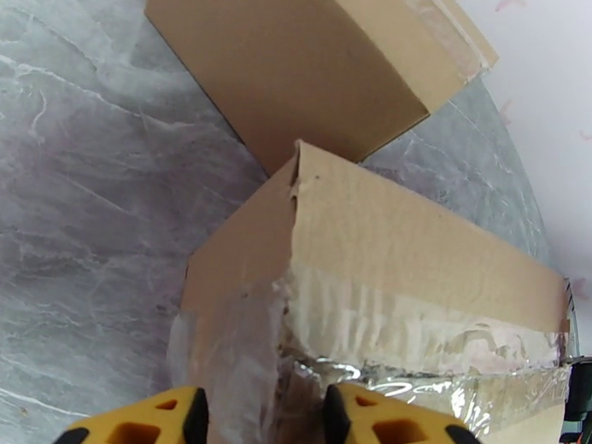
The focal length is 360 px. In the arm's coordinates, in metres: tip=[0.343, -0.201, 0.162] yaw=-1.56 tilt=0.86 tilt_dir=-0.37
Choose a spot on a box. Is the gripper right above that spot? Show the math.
Box: pixel (332, 52)
Going straight down, the gripper lands at: (278, 396)
Error right in the image ≈ 0.040 m
Error up in the image ≈ 0.150 m
Image right, in the arm's axes = (cos(yaw), sin(yaw)) = (cos(-1.56), sin(-1.56)) = (0.011, -1.000)
Image up, in the arm's axes = (-sin(yaw), cos(yaw)) = (1.000, 0.011)
Move = error right · image right + error up · image up = 0.040 · (0.011, -1.000) + 0.150 · (1.000, 0.011) = (0.150, -0.038) m
New position = tip + move = (0.343, -0.201) + (0.150, -0.038) = (0.493, -0.239) m
Distance to move = √(0.150² + (-0.038)²) = 0.155 m
Lined up (within 0.02 m)? 0.155 ≥ 0.02, so no
